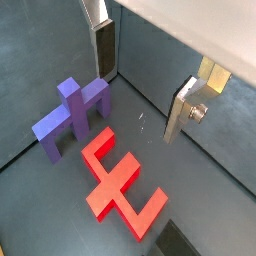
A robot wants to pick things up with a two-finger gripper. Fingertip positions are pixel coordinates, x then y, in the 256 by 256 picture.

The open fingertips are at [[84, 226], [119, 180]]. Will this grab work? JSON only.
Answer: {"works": false, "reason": "finger_hits_object"}

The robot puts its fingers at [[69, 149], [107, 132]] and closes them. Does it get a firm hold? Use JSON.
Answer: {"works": false, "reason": "finger_hits_object"}

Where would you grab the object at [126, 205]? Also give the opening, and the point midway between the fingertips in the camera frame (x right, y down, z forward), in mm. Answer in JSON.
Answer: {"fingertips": [[107, 166], [135, 199]], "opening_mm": 71, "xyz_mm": [-8, 74, 294]}

